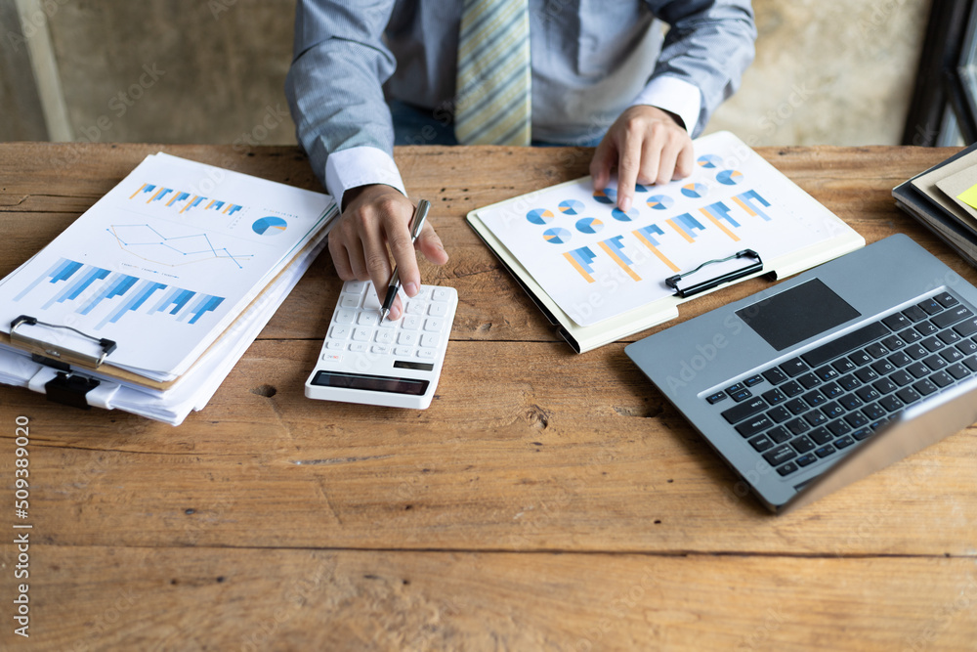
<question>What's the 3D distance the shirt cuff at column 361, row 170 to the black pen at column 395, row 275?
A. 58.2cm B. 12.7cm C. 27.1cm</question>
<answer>B</answer>
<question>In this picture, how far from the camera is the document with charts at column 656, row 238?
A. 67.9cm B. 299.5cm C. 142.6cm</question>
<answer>A</answer>
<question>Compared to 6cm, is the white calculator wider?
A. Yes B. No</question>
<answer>A</answer>
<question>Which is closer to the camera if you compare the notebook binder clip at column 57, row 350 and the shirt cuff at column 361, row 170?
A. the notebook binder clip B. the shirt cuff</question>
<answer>A</answer>
